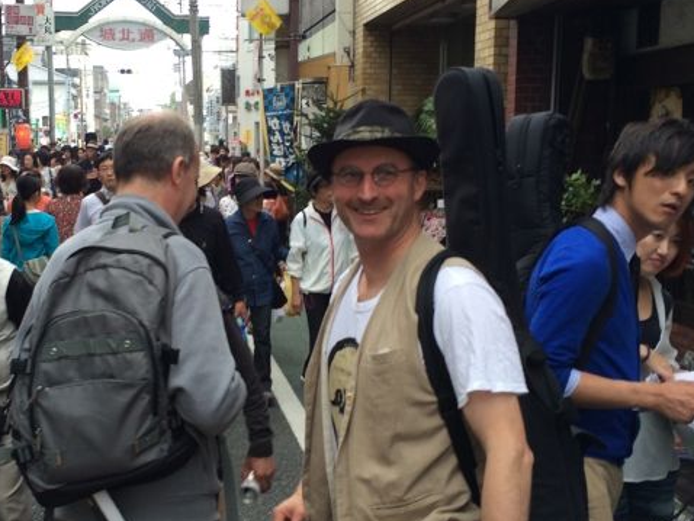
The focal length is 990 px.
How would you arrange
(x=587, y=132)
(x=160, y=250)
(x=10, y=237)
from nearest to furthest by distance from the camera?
(x=160, y=250) < (x=10, y=237) < (x=587, y=132)

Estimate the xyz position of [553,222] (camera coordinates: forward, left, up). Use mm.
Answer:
(3122, -636, 115)

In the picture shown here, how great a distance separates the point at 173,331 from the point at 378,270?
21.3 inches

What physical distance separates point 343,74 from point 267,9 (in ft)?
6.07

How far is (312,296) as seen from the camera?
7.61 m

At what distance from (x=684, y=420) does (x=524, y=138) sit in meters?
0.97

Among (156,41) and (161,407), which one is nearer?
(161,407)

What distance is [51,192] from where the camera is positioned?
18.2 metres

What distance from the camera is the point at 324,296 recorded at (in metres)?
7.57

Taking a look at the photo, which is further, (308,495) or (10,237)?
(10,237)

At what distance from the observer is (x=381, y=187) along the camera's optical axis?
2.21 meters

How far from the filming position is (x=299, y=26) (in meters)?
24.3

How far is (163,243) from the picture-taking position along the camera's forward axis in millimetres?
2493

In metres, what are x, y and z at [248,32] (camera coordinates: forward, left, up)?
(41.03, 4.08, 9.44)

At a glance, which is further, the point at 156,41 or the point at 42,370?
the point at 156,41

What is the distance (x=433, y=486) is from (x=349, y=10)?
15570mm

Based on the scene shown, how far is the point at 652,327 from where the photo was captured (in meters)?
3.35

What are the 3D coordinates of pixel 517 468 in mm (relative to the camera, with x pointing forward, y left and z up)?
(1929, -328, -401)

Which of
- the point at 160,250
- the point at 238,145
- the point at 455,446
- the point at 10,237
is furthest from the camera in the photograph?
the point at 238,145

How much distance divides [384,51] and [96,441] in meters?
14.7

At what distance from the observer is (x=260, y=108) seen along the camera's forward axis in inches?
684

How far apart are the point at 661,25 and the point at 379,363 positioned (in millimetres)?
7420

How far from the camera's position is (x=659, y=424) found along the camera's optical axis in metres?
3.32
